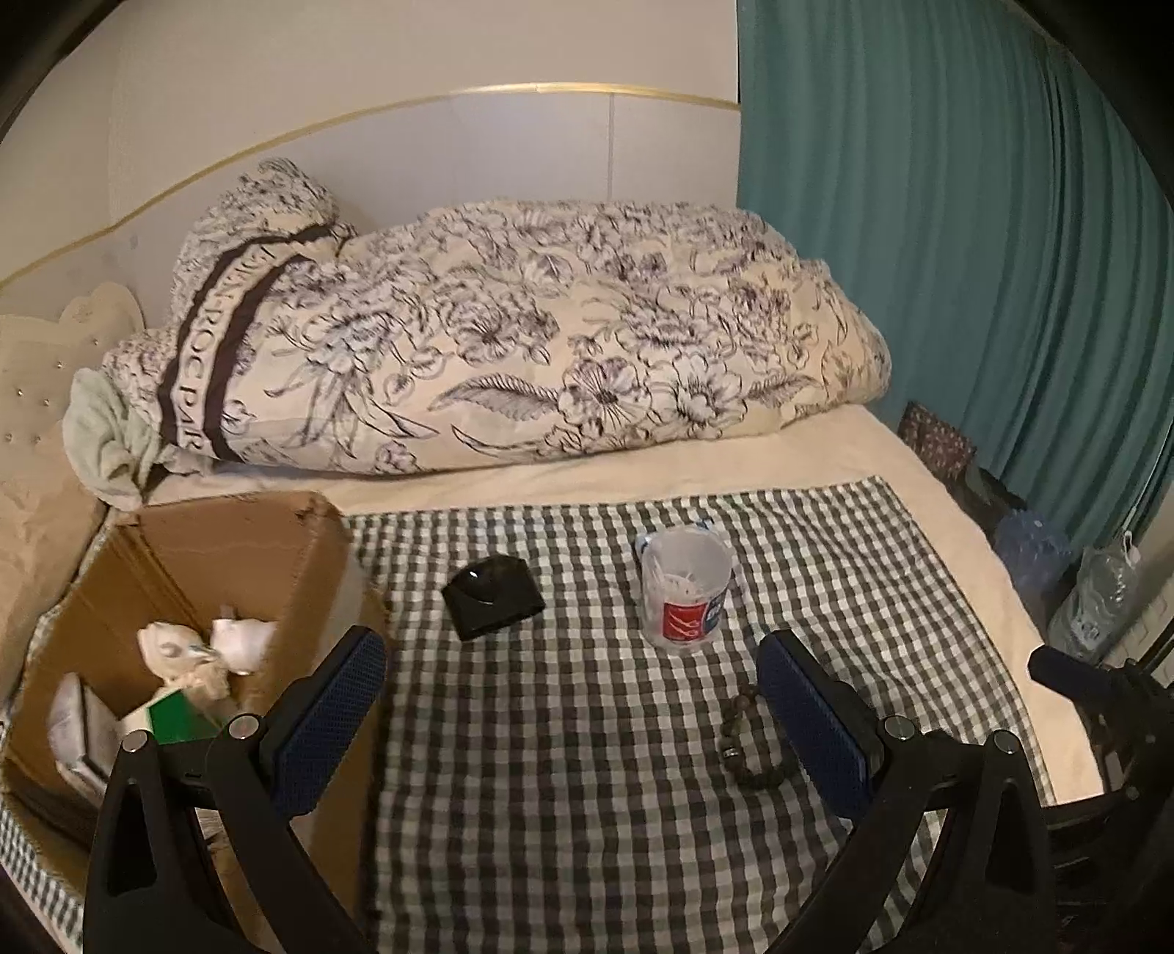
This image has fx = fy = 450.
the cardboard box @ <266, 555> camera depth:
0.265 meters
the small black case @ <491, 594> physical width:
0.071 meters
